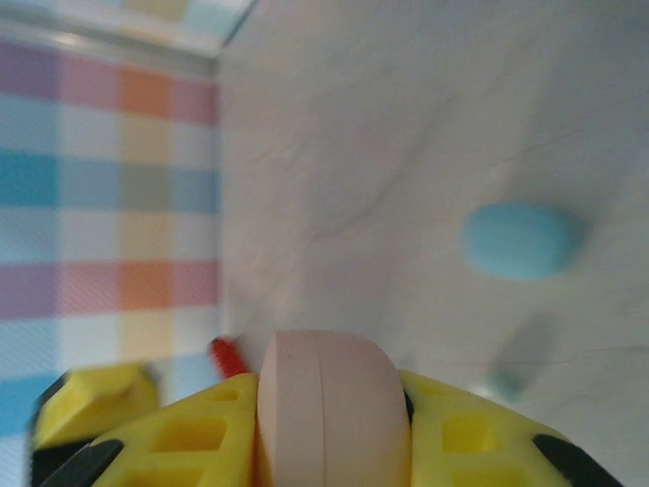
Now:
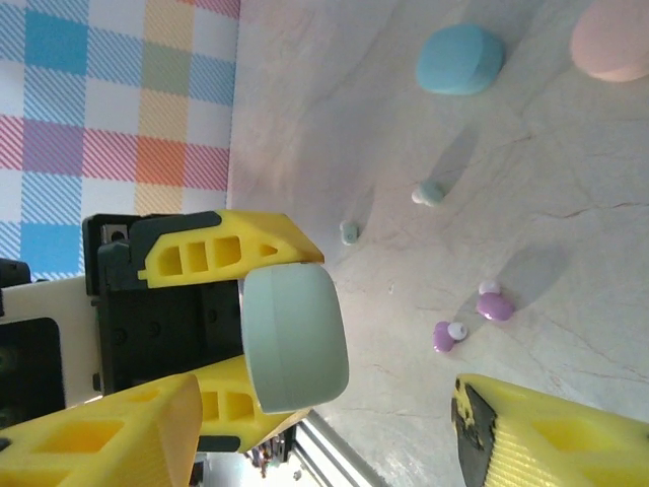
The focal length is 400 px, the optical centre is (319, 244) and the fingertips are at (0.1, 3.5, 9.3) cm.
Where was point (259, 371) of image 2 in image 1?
out of view
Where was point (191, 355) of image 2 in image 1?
out of view
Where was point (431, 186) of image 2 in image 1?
[498, 374]
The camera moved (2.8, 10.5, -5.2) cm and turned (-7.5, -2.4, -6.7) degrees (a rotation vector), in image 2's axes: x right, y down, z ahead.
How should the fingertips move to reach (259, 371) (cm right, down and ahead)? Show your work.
Same point in image 1: out of view, so can't triangulate
Depth by eye ≈ 10.5 cm
Right of the camera = (x − centre x) × depth / focal length = (259 − 319) × 10.5 / 400 = -1.6 cm
Down from the camera = (y − centre y) × depth / focal length = (371 − 244) × 10.5 / 400 = 3.3 cm
From the fingertips = (right, down, depth) − fingertips = (-1.6, 3.3, 10.5) − (0.1, 3.5, 9.3) = (-1.7, -0.2, 1.2) cm
Would the fingertips close on that exact spot? maybe
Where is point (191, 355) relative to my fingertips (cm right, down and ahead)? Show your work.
Same point in image 1: out of view, so can't triangulate
Depth by eye ≈ 18.7 cm
Right of the camera = (x − centre x) × depth / focal length = (191 − 319) × 18.7 / 400 = -6.0 cm
Down from the camera = (y − centre y) × depth / focal length = (355 − 244) × 18.7 / 400 = 5.2 cm
From the fingertips = (right, down, depth) − fingertips = (-6.0, 5.2, 18.7) − (0.1, 3.5, 9.3) = (-6.1, 1.7, 9.4) cm
Would the fingertips close on that exact spot? no
